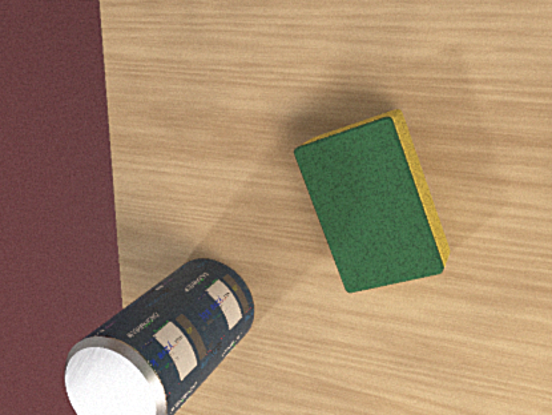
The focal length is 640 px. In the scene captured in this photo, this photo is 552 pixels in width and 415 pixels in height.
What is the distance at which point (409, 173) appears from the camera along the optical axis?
1.110ft

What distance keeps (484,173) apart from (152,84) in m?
0.22

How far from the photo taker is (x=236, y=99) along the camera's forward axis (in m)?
0.40

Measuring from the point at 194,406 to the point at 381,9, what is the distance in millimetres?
320

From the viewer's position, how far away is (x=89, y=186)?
5.438 ft

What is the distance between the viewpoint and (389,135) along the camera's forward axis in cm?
33.5

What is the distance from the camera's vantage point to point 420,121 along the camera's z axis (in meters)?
0.36

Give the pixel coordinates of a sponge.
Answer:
(374, 202)

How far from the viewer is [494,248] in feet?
1.19

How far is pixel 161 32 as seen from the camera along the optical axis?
404 millimetres

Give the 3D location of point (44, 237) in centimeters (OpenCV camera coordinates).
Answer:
(-64.3, 8.3, 177.3)

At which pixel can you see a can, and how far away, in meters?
[158,350], 0.342 meters

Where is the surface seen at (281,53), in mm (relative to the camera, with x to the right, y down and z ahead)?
(3, -92, 378)

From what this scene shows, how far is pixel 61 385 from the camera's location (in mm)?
1927
